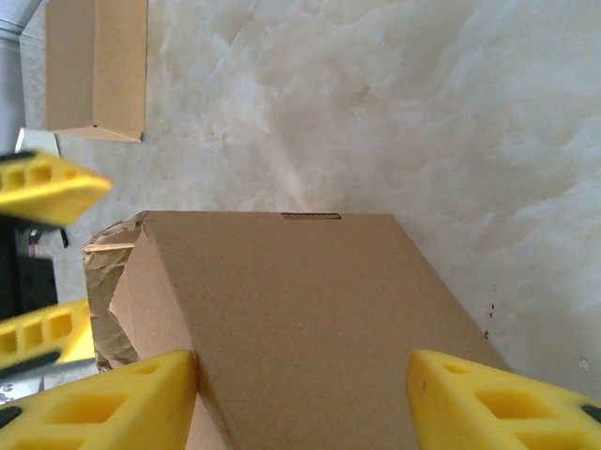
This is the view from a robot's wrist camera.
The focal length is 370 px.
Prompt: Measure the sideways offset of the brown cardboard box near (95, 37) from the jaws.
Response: 19.8 cm to the left

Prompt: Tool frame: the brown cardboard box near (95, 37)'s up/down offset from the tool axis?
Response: 8.6 cm up

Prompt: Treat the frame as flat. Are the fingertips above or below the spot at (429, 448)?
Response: Above

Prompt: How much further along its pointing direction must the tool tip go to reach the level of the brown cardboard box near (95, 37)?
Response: Roughly 33.3 cm

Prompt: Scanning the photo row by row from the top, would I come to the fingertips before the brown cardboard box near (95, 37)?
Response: No

